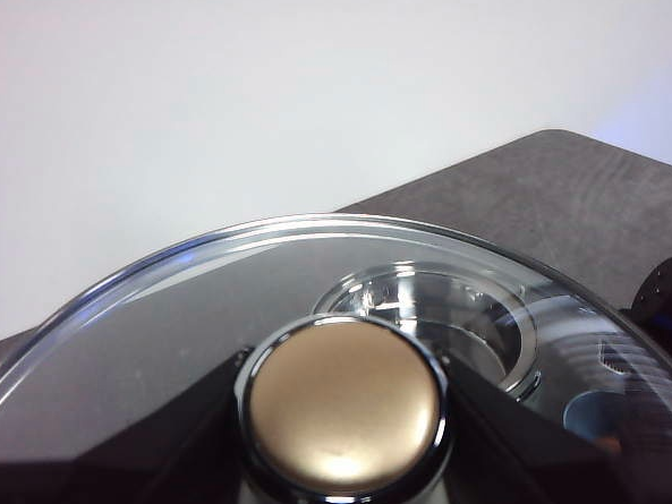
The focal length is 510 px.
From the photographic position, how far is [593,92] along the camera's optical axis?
1220 mm

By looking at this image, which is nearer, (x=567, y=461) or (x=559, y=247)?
(x=567, y=461)

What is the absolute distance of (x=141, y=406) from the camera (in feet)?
0.57

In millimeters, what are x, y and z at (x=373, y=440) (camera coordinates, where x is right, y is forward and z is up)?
(7, 90, -33)

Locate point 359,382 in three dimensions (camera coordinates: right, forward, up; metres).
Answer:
(0.005, 0.098, -0.025)

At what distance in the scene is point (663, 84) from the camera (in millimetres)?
1354

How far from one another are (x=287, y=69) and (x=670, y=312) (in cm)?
65.7

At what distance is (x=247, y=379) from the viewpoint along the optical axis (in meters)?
0.10

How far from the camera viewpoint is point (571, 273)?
0.77m

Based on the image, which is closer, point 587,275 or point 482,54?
point 587,275

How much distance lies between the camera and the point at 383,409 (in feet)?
0.31

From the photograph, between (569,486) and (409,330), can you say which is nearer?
(569,486)

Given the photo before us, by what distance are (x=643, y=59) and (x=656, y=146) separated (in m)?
0.33

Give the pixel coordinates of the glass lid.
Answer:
[198, 290]

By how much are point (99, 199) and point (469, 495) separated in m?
0.79

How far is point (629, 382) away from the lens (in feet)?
0.55

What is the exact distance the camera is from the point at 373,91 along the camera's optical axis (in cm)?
92.4

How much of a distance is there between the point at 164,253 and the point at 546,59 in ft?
3.63
